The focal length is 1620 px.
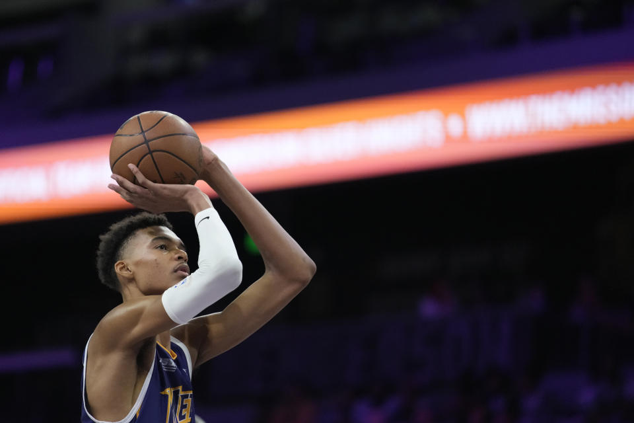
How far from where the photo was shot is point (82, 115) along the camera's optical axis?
20.2 m

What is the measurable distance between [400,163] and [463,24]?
4562 millimetres

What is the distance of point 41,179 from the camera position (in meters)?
19.7

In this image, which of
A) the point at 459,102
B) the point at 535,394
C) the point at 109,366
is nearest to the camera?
the point at 109,366

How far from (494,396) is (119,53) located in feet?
48.9

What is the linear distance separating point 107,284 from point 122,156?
2.25 ft

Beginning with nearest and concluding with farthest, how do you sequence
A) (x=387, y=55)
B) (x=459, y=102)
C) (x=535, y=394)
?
(x=535, y=394), (x=459, y=102), (x=387, y=55)

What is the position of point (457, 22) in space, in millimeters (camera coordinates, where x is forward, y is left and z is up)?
(21172, -1831, 2469)

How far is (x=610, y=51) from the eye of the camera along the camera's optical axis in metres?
15.4

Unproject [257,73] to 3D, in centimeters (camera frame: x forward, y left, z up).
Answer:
(2012, 74, 171)

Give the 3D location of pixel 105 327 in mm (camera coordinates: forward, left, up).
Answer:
(5051, 657, -361)

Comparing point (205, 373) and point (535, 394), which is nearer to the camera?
point (535, 394)

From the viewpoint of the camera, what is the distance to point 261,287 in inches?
227

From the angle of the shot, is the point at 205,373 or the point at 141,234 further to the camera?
the point at 205,373

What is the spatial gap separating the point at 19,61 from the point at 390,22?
7230mm

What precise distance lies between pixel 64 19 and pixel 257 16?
332 centimetres

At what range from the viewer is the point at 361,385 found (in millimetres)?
16156

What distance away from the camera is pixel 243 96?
18.5 m

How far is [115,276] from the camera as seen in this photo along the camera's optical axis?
575 centimetres

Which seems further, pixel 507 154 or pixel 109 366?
pixel 507 154

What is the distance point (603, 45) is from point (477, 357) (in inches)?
126

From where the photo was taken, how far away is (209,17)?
2789 cm

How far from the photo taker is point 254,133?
1805cm
